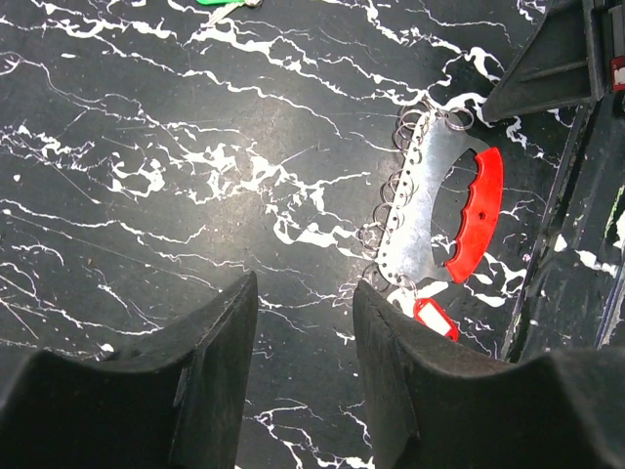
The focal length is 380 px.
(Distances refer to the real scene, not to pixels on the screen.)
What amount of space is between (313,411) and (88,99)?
11.90 inches

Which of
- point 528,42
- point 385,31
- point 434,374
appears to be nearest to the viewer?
point 434,374

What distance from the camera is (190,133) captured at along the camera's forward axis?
0.301m

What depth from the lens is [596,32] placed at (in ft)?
0.741

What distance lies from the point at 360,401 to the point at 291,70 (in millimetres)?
273

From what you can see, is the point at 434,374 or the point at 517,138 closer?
the point at 434,374

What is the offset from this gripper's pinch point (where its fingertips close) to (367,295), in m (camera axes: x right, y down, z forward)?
(0.022, 0.000, -0.027)

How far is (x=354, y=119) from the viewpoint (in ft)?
1.029

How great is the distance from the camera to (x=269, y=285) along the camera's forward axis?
303 millimetres

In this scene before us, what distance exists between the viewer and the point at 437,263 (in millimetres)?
316

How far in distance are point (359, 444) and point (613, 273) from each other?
10.44 inches

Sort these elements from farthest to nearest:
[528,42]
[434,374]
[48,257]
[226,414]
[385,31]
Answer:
[385,31] → [48,257] → [528,42] → [226,414] → [434,374]

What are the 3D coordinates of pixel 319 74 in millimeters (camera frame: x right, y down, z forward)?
(12, -133, 312)

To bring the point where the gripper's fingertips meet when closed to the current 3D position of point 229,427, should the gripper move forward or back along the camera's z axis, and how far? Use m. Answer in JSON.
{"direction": "back", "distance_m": 0.046}

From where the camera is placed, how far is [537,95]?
264 mm

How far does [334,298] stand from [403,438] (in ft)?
0.788

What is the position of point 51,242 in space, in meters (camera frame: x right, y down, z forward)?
(-0.193, 0.004, 0.289)

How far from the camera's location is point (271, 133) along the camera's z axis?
307mm

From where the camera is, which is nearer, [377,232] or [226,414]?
[226,414]

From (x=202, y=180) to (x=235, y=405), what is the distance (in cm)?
22.1

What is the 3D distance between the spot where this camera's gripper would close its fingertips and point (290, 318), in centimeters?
16.2

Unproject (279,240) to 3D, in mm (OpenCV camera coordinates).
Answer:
(-20, 3, 305)

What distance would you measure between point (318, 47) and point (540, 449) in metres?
0.329

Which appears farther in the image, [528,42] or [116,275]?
[116,275]

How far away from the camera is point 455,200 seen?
0.320 metres

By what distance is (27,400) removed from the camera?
0.113ft

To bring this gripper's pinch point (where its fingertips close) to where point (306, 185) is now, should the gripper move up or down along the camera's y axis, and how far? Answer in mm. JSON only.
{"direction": "up", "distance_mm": 61}
